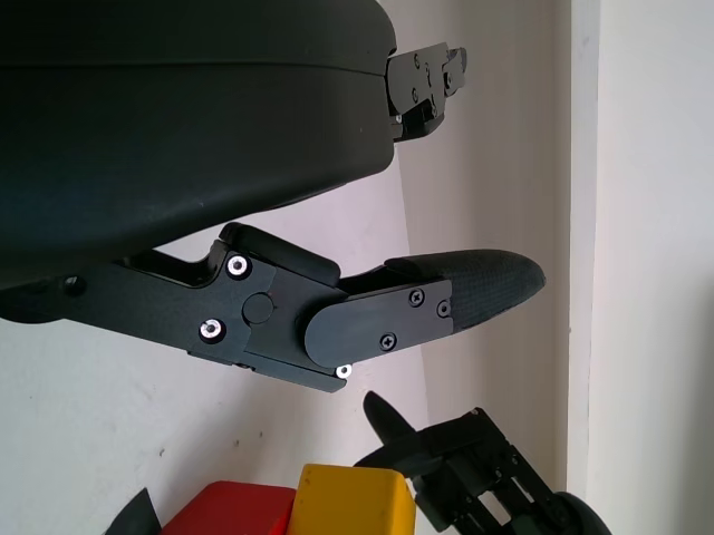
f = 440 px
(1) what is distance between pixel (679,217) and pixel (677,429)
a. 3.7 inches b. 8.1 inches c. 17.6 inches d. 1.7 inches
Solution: b
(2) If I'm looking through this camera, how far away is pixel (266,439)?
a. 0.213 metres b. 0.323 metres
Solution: a
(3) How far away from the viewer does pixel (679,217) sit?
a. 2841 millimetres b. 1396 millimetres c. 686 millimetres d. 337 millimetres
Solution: d
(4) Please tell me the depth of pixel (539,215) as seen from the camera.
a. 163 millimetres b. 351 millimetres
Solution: b
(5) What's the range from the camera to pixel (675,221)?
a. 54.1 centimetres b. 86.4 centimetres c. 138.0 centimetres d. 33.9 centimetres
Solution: d
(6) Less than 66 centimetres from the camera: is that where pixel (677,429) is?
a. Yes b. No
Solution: a
